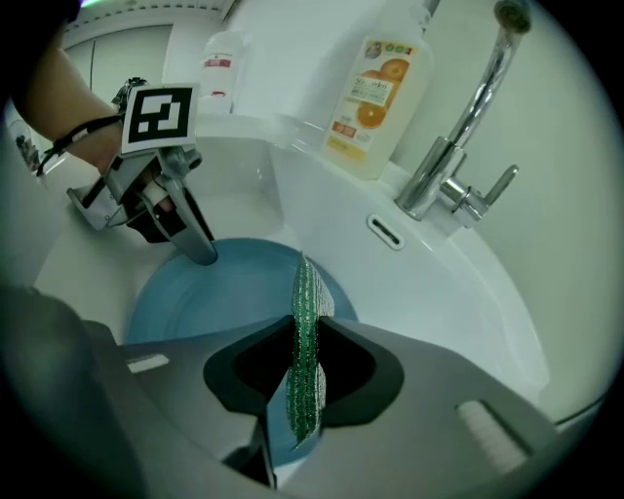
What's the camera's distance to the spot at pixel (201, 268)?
6.1 inches

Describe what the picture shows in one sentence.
A gripper holds a green scrubbing pad over a white sink with a blue plate in it, while a second hand-held gripper with a square black-and-white marker reaches in from the left, near a chrome faucet and a bottle with oranges on its label.

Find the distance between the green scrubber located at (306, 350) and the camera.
3.7 inches

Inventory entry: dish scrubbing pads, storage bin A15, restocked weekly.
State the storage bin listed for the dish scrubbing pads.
Bin A15

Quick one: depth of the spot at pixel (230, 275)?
7.0 inches

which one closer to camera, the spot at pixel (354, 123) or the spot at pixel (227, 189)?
the spot at pixel (354, 123)

